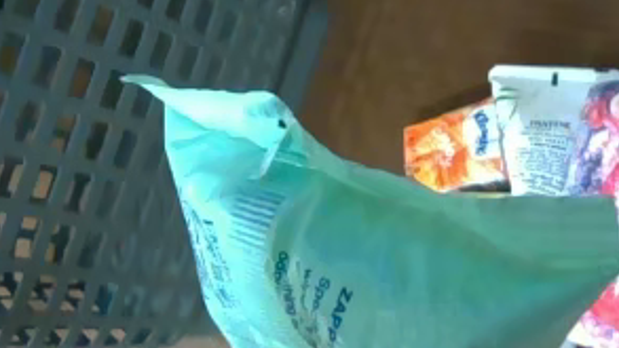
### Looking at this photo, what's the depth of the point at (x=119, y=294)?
20.2 in

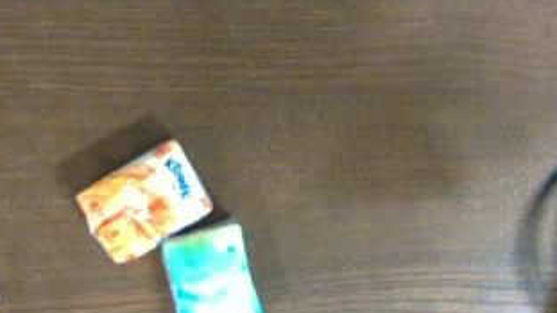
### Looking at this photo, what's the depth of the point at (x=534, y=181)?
17.3 in

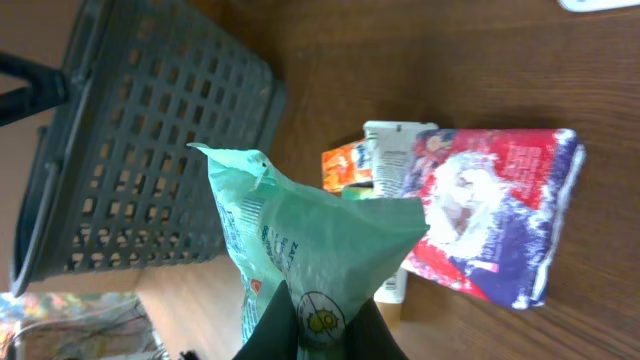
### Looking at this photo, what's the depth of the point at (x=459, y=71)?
13.7 in

